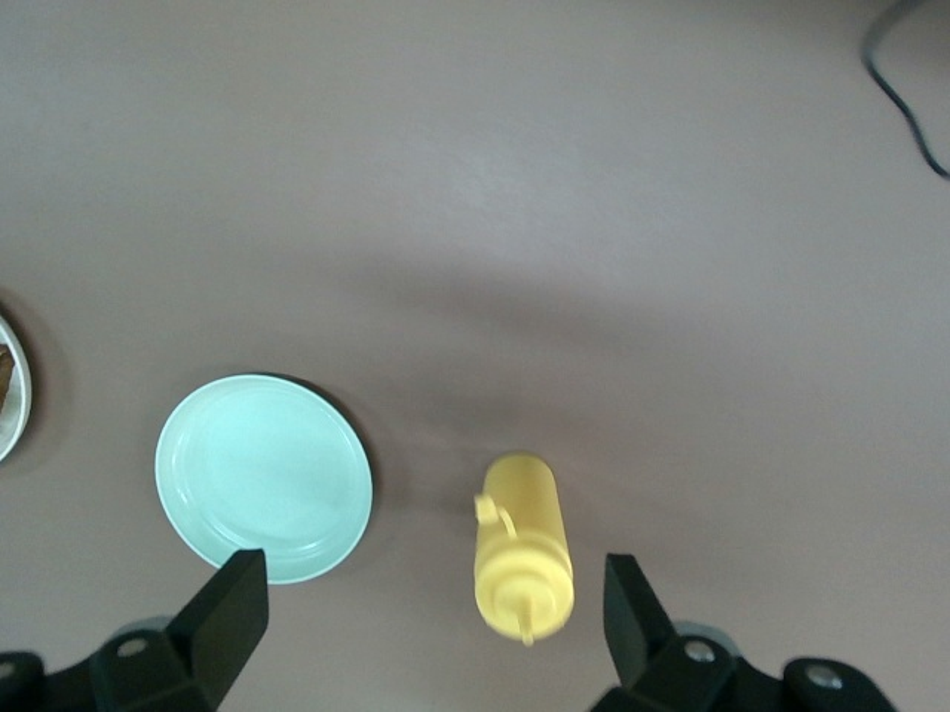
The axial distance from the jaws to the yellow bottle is 17.6 cm.
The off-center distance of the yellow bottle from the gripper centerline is 4.0 cm right.
